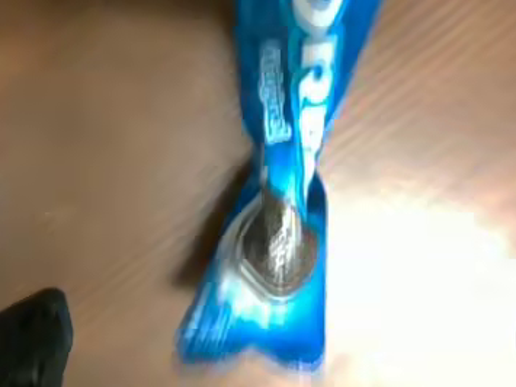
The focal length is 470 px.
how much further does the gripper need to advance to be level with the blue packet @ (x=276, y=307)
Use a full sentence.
In the pointing direction, the distance still to close between the jaws and the blue packet @ (x=276, y=307) is 2.2 inches.
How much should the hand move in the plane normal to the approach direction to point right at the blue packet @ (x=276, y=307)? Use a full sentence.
Aligning the claw with the blue packet @ (x=276, y=307) in gripper coordinates takes 0.2 inches to the left and 2.1 inches down.
